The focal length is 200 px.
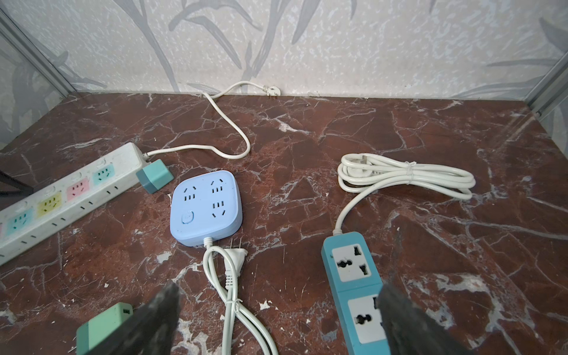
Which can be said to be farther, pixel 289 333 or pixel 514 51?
pixel 514 51

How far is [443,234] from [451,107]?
26.1 centimetres

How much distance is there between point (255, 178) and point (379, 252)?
0.210m

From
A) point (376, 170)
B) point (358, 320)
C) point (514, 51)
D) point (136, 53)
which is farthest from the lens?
point (136, 53)

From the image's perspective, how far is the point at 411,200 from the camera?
288 millimetres

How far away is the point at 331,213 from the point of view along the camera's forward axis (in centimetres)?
29.1

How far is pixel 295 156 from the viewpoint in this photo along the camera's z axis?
1.183 feet

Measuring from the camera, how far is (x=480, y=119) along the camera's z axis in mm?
359

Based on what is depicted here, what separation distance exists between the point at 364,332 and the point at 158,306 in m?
0.191

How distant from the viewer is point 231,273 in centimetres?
23.8

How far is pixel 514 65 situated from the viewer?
0.366 metres

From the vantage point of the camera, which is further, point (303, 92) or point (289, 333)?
point (303, 92)

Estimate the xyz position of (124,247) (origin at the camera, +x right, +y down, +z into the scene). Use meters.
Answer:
(-0.227, 0.096, 0.299)

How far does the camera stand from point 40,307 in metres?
0.264

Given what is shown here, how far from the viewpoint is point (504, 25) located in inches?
13.02

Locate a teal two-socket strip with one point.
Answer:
[354,261]

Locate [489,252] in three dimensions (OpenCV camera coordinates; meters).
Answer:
(0.257, 0.083, 0.241)

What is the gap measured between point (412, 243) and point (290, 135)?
0.837ft
